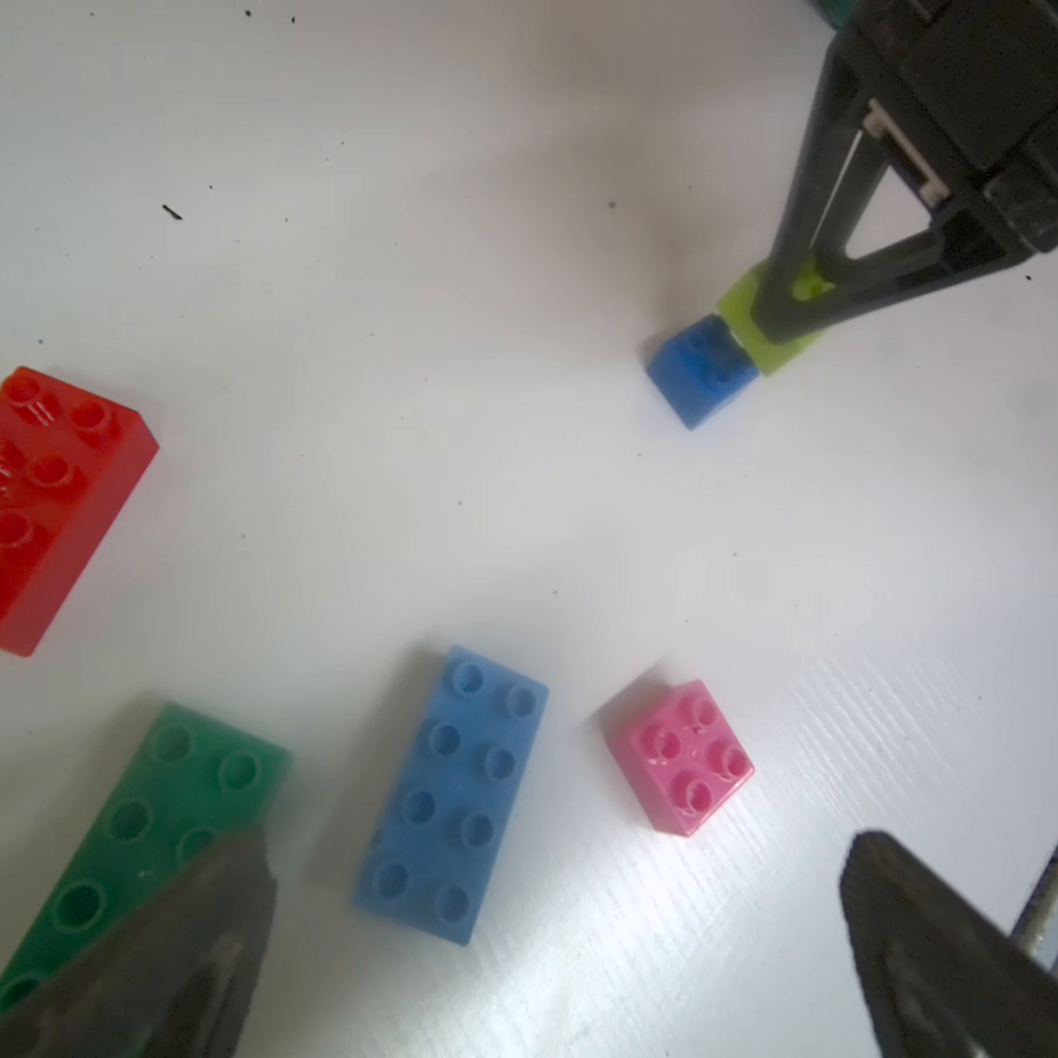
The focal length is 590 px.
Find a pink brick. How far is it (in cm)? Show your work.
Location: (681, 755)
Edges: (634, 790), (731, 731)
Size in the image = sqrt((731 - 634)^2 + (790 - 731)^2) = 114 px
Real size: about 3.5 cm
Depth = focal length * real size / size in the image = 590 * 3.5 / 114 = 18.1 cm
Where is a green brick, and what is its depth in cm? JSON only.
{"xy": [199, 784], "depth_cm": 13.8}
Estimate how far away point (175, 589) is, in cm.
16.7
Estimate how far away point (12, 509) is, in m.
0.142
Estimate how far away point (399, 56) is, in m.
0.261
